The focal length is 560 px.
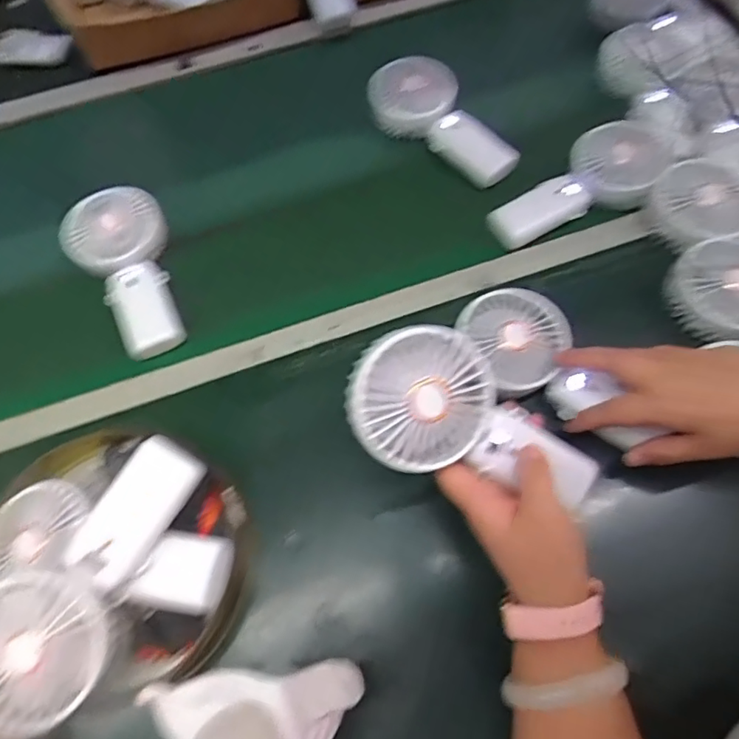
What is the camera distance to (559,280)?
0.521m

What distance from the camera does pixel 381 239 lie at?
24.95 inches

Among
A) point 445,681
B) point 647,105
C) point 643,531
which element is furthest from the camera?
point 647,105

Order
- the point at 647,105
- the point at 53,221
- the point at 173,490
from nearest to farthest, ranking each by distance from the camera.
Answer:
the point at 173,490 → the point at 647,105 → the point at 53,221

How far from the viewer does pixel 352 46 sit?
68.3 cm

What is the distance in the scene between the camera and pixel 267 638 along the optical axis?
410 millimetres

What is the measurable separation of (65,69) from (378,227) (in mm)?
482

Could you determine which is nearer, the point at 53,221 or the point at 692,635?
the point at 692,635

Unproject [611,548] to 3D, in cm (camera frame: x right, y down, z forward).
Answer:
(22.8, 16.9, 53.2)

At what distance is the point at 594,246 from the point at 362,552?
36.1cm

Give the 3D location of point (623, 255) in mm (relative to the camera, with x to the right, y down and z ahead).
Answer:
(237, -107, 524)

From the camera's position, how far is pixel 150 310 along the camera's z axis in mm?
516

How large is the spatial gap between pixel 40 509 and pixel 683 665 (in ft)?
1.817

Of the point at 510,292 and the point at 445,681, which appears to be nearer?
the point at 445,681

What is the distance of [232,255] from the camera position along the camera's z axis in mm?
627

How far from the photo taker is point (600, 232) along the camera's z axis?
547 mm

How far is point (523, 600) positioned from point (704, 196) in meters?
0.389

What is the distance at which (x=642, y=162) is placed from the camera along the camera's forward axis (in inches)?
21.18

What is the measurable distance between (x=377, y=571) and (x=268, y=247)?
374 mm

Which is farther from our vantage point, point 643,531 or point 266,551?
point 643,531

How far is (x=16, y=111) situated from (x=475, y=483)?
70.5 centimetres

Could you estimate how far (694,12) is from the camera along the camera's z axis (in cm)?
62.5

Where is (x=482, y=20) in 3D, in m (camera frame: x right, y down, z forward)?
(0.149, -0.463, 0.736)
